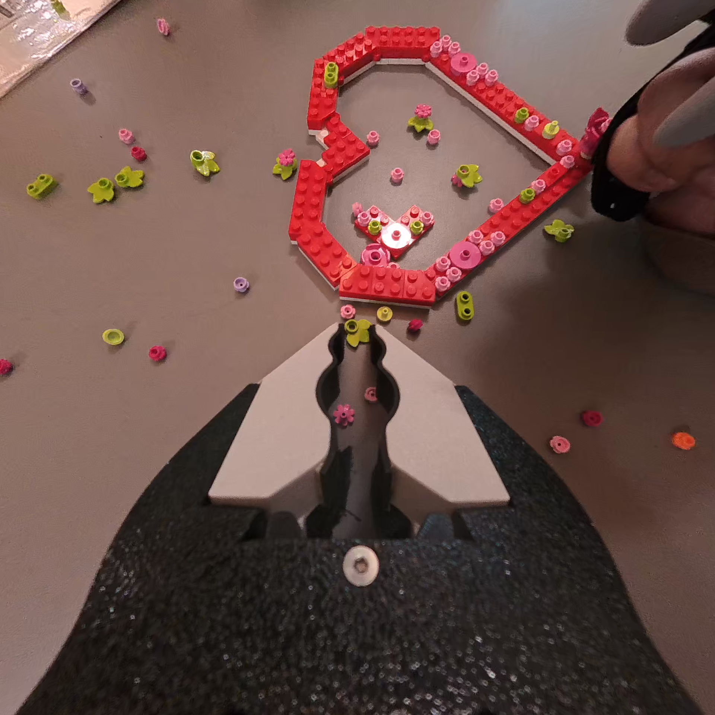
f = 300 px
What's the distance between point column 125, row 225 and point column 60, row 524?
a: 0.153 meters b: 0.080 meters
a
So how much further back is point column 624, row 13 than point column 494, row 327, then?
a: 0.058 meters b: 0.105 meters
a
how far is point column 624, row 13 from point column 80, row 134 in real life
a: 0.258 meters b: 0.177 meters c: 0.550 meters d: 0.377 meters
d
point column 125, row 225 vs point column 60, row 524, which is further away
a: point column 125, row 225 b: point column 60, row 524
a
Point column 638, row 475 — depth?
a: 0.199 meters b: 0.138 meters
b
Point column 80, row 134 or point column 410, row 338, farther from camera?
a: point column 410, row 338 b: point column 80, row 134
b
